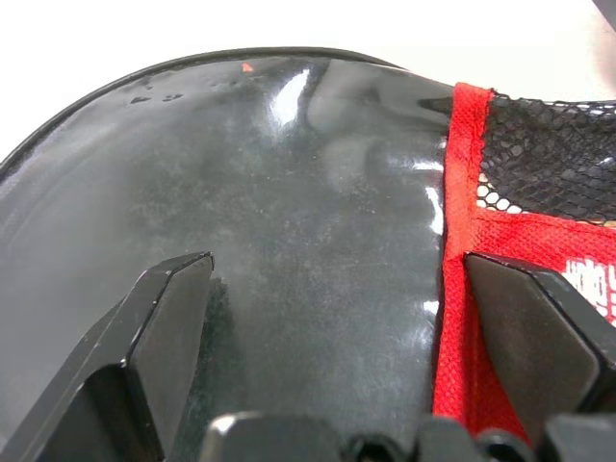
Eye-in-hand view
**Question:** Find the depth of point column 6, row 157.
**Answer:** It's 14.2 centimeters away.

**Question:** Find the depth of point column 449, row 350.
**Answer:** It's 9.8 centimeters away.

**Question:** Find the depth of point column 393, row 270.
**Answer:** It's 11.0 centimeters away.

